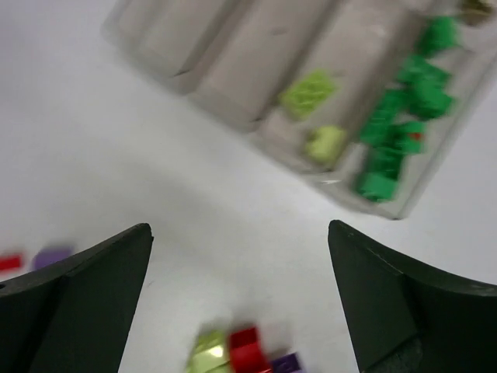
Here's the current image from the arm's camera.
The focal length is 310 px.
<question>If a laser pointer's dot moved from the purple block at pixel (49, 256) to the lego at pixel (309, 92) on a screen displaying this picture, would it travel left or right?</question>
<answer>right</answer>
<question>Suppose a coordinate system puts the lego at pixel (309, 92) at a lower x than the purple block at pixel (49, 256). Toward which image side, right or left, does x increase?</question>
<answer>left</answer>
